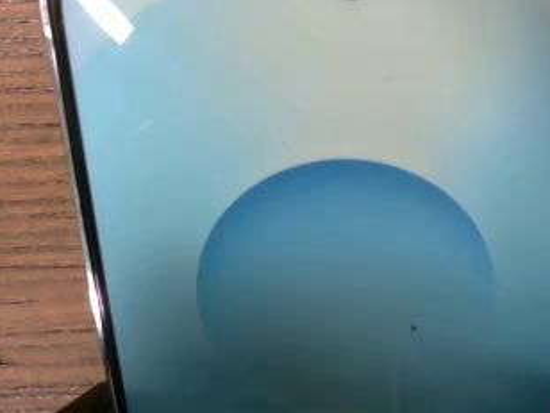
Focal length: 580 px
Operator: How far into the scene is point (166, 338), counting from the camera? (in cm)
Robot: 8 cm
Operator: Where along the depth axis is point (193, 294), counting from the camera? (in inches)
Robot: 3 in
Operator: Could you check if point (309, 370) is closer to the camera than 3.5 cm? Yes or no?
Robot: No
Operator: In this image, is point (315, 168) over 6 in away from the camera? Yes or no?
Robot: No
